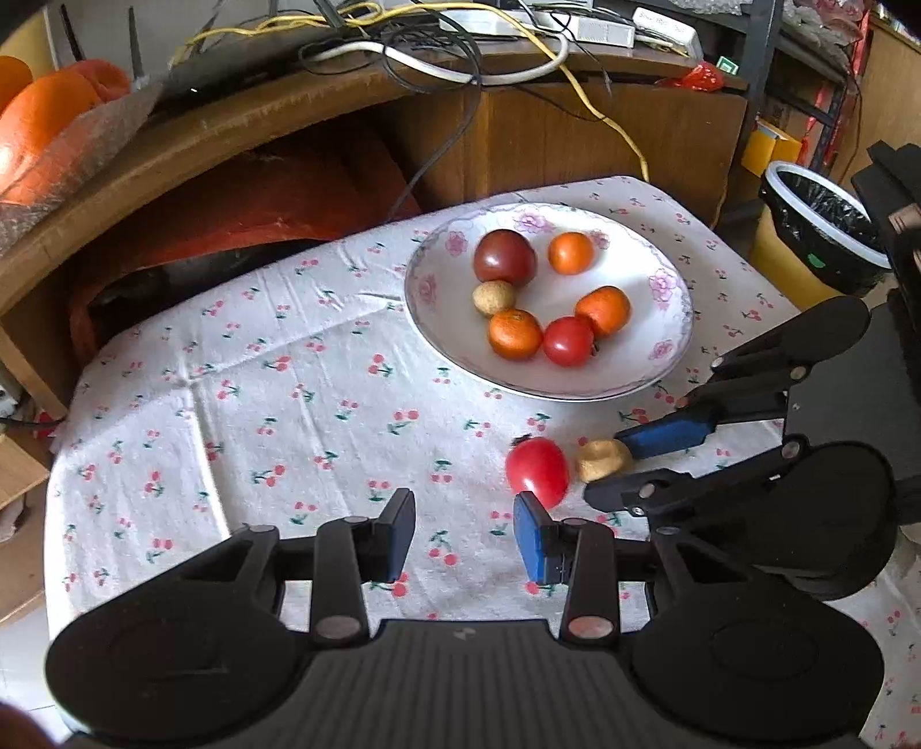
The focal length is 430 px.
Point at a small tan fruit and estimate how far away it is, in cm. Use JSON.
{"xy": [602, 459], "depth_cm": 19.8}
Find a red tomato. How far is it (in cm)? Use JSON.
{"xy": [538, 472], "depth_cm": 19.3}
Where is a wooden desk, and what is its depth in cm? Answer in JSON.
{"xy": [287, 116], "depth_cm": 20.2}
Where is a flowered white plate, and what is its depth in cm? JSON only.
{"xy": [661, 369], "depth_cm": 21.5}
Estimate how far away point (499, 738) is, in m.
0.039
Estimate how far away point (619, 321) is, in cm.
23.9
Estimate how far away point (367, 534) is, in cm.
10.4
